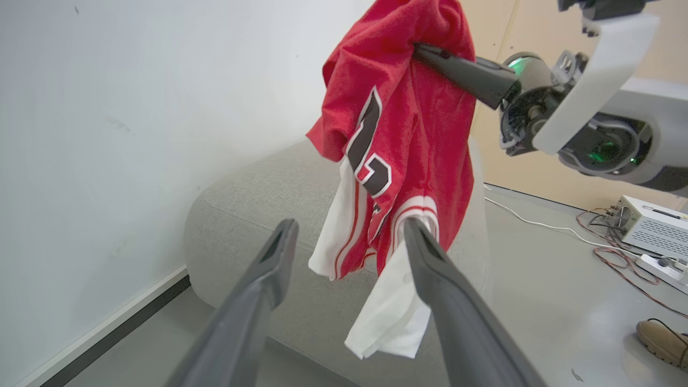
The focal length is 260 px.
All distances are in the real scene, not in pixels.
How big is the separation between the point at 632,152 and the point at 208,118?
26.59 inches

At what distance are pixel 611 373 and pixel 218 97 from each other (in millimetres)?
1146

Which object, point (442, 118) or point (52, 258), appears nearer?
point (442, 118)

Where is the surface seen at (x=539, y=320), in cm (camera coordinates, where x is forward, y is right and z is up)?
(71.5, 54.4, -32.1)

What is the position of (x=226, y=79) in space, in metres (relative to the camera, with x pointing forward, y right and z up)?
(0.600, -0.274, 0.294)

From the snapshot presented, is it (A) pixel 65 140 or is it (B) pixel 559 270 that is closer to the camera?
(A) pixel 65 140

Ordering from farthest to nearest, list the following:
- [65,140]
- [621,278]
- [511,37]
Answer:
[511,37], [621,278], [65,140]

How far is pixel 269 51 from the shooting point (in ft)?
2.283

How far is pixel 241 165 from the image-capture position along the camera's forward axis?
735 millimetres

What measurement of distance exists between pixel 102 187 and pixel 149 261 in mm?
196

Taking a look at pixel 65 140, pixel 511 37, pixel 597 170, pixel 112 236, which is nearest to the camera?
pixel 597 170

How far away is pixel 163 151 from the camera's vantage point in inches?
20.23

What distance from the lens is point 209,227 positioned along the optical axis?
18.89 inches

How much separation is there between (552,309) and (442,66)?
0.884 meters

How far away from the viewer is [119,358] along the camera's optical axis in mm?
533

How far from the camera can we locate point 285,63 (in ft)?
2.527

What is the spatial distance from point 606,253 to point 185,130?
153.7cm

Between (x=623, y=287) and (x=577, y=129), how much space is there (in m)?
1.135

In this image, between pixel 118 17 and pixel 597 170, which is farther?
pixel 118 17

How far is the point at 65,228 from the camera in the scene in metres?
0.396

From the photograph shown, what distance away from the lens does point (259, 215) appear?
47.0 centimetres

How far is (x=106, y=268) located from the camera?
1.560 feet

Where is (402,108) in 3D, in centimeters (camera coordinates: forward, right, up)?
(19.6, 4.3, 7.3)
